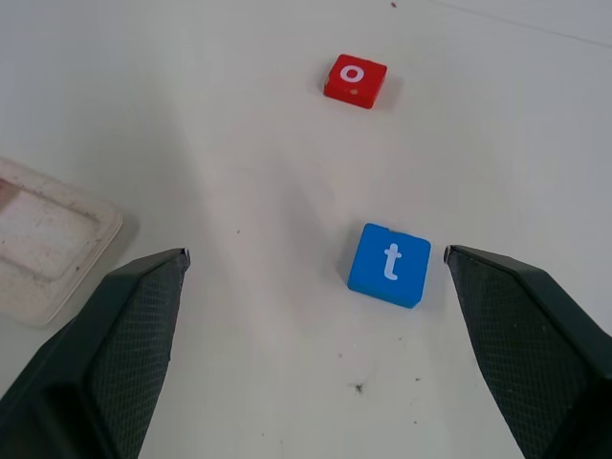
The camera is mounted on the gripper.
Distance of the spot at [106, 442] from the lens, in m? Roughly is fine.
0.06 m.
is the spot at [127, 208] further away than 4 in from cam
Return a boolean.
True
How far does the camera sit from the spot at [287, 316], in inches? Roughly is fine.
6 in.
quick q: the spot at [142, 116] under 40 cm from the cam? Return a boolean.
True
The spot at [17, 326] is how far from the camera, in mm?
155 mm.
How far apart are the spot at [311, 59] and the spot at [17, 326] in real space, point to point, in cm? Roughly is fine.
21 cm.
